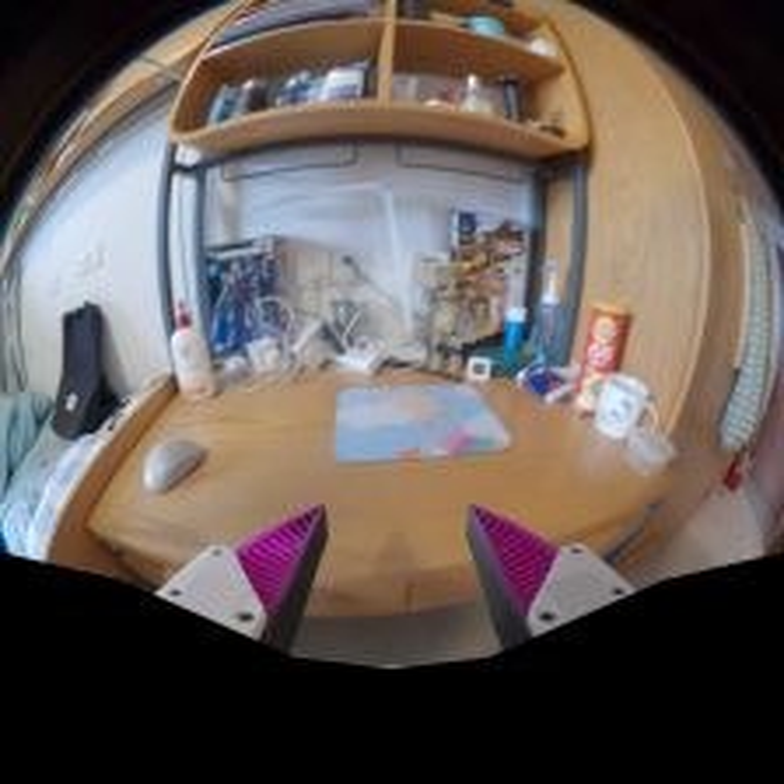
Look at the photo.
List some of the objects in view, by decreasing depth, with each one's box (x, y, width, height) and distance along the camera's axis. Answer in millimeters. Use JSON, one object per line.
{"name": "blue bottle", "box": [536, 262, 24, 106], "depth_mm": 618}
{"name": "white pump bottle", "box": [172, 301, 45, 98], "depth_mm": 507}
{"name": "blue mouse pad", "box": [332, 385, 182, 77], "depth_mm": 487}
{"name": "red chip canister", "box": [574, 301, 52, 112], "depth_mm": 427}
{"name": "white mug", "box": [595, 374, 63, 67], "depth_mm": 399}
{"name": "silver computer mouse", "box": [144, 441, 62, 53], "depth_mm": 322}

